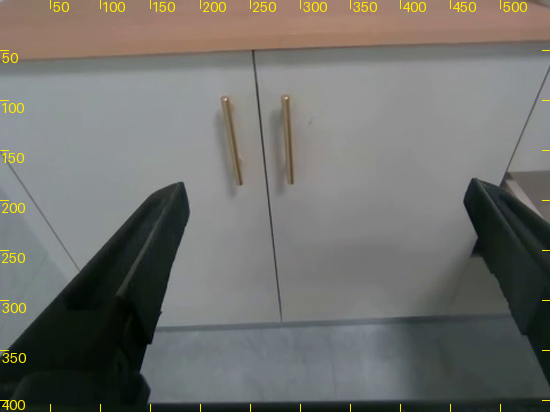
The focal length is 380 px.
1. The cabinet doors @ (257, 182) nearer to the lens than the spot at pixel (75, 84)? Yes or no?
no
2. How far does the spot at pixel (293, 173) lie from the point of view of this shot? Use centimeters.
62.3
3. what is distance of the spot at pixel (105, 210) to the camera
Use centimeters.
66.6
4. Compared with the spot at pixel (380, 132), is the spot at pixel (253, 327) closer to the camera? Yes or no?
no
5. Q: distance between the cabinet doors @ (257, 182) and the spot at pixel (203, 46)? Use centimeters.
23.5
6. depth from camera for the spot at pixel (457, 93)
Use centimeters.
52.3
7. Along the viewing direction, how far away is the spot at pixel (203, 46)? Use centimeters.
47.4
